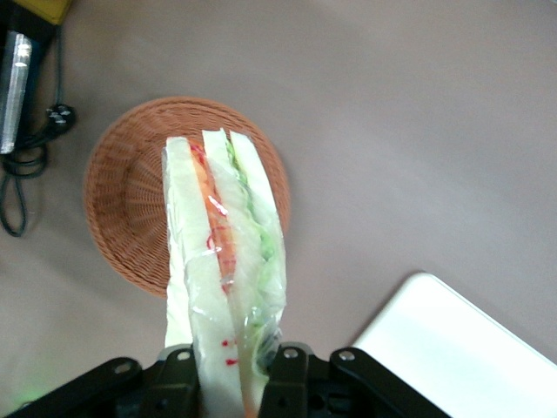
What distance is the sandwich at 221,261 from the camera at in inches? 4.9
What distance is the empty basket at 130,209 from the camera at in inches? 20.4
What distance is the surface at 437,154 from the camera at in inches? 20.2
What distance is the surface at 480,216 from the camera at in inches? 20.6
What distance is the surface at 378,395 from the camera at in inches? 3.7
